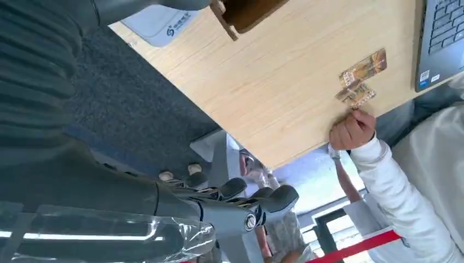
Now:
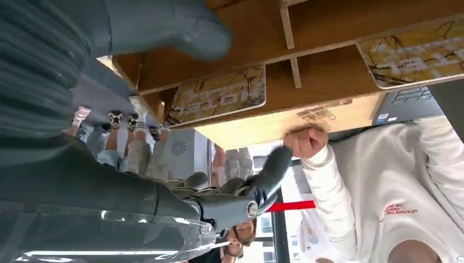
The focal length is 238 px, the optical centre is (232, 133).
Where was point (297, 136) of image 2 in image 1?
[343, 127]
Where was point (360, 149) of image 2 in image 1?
[417, 148]
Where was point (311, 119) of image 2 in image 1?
[351, 101]
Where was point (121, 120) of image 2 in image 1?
hidden
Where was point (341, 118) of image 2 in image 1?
[382, 92]
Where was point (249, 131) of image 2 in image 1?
[292, 135]
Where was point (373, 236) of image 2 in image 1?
out of view
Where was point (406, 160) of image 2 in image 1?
out of view
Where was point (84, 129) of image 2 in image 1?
hidden
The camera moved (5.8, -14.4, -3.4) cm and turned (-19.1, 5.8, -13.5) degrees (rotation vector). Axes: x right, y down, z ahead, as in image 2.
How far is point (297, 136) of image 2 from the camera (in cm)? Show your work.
Same point in image 1: (343, 127)
Lens distortion: small
With the camera's turn undone = (343, 127) rotated by (19.1, -5.8, 13.5) degrees = (327, 71)
Parallax in y = 71 - 136 = -65 px
Pixels from centre = 71 - 133 = -62 px
Depth = (focal length × move down - pixels from centre × move ahead) / parallax = (238 × (-14.4) - (-62) × (-3.4)) / (-65) = (-3427.2 - 210.8) / (-65) = -3638 / (-65) = 56.0 cm
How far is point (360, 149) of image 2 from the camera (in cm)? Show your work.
Same point in image 1: (417, 148)
Lens distortion: small
With the camera's turn undone = (417, 148) rotated by (19.1, -5.8, 13.5) degrees = (383, 108)
Parallax in y = 108 - 149 = -41 px
Pixels from centre = 108 - 133 = -25 px
Depth = (focal length × move down - pixels from centre × move ahead) / parallax = (238 × (-14.4) - (-25) × (-3.4)) / (-41) = (-3427.2 - 85) / (-41) = -3512.2 / (-41) = 85.7 cm
